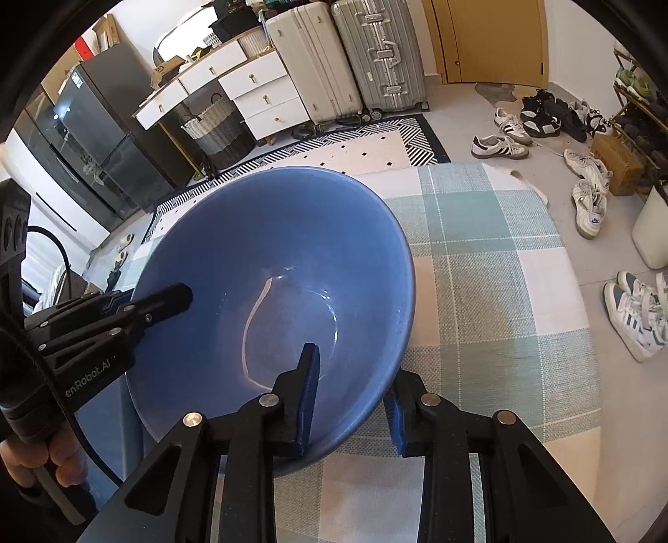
> How far back from the lens is the large blue bowl at (284, 267)?
Approximately 185 millimetres
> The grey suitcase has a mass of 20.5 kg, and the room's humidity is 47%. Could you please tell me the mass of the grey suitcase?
The grey suitcase has a mass of 20.5 kg.
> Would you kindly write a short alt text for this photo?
A robotic gripper reaches toward a blue bowl above a checked tablecloth, with suitcases and shoes in the room behind.
> Looking at this photo, what's the depth of point (503, 205)?
Approximately 185 millimetres
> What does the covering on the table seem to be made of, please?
Woven fabric.
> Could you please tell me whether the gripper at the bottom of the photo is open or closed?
It is open.
